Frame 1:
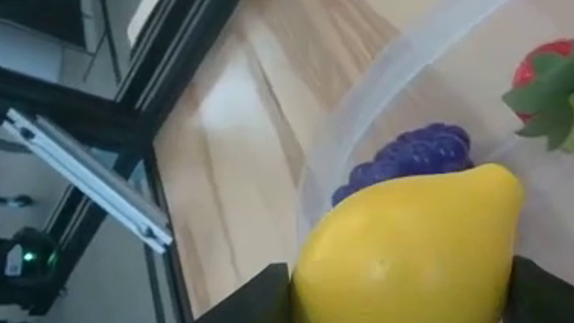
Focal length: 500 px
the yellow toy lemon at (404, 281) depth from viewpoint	3.3 inches
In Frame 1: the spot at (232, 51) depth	14.7 inches
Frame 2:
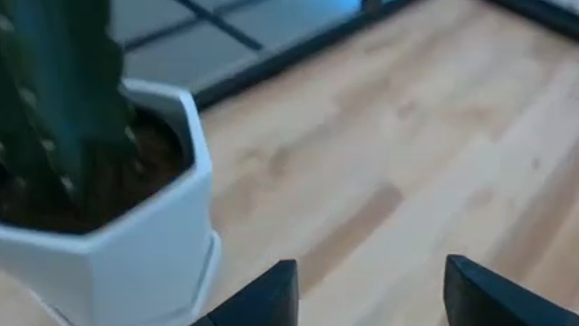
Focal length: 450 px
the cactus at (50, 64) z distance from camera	7.7 inches
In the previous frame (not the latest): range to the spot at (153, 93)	16.7 inches
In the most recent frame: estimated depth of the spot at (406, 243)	15.7 inches
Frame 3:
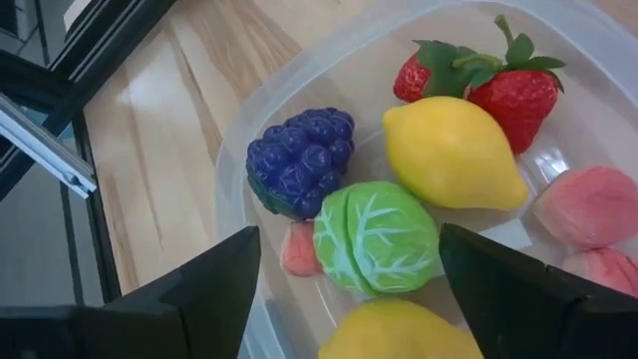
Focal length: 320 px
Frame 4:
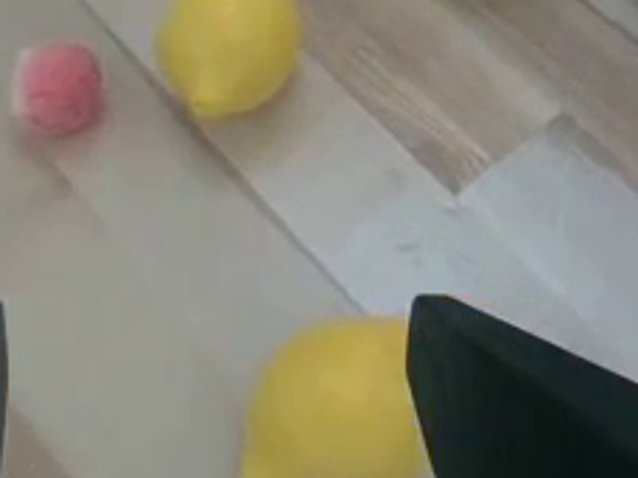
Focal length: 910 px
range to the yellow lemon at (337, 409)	8.7 inches
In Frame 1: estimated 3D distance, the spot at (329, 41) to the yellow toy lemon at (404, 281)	8.7 inches
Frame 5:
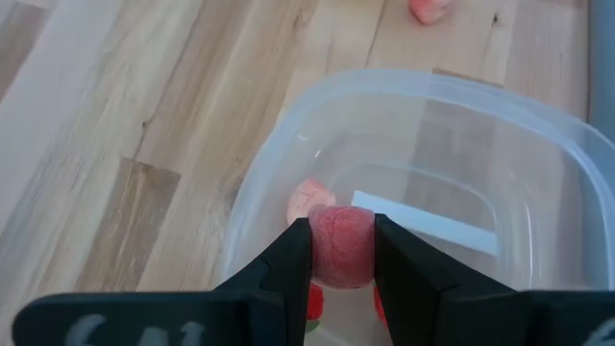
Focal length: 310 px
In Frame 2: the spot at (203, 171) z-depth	9.9 inches
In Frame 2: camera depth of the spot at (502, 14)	29.4 inches
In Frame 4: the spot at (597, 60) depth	11.8 inches
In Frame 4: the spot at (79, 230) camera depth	10.8 inches
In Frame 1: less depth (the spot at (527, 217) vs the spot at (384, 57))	the spot at (527, 217)
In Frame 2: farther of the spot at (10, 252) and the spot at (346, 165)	the spot at (346, 165)
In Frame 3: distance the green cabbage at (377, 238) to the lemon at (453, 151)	1.7 inches
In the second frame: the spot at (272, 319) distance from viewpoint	3.0 inches
